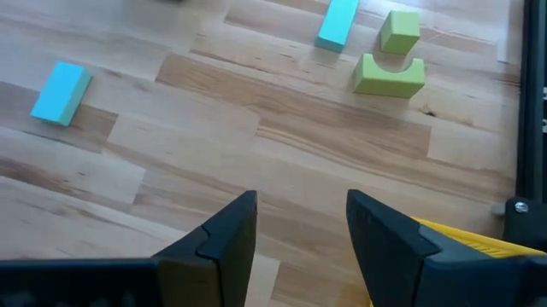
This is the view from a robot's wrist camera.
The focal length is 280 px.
**Question:** Tell me whether the green cube seen at [399, 32] is left or right of the teal block seen at [57, 102] in the image. Format: JSON
**Answer:** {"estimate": "right"}

**Question:** Pretend the robot grabs the green arch block seen at [377, 81] and brings it to the teal block seen at [57, 102]. Does the gripper carry it left or right in the frame? Format: JSON
**Answer:** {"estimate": "left"}

**Question:** To land on the green cube seen at [399, 32], should the green arch block seen at [377, 81] move up or down on screen? Format: JSON
**Answer:** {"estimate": "up"}

**Question:** The green cube seen at [399, 32] remains still. In the picture, must the teal block seen at [57, 102] travel down or up to get to it? Format: JSON
**Answer:** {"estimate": "up"}

